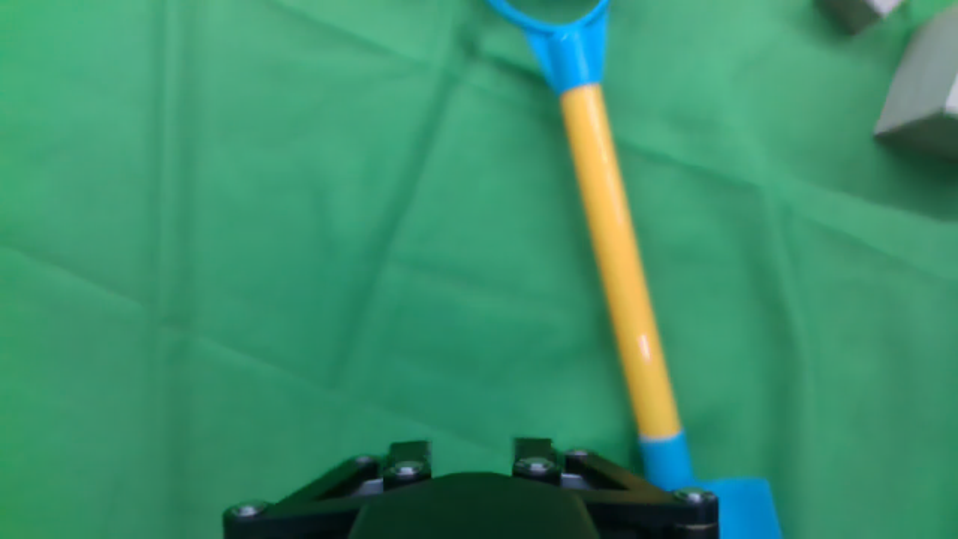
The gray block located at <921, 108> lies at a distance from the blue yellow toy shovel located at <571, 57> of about 16 cm.
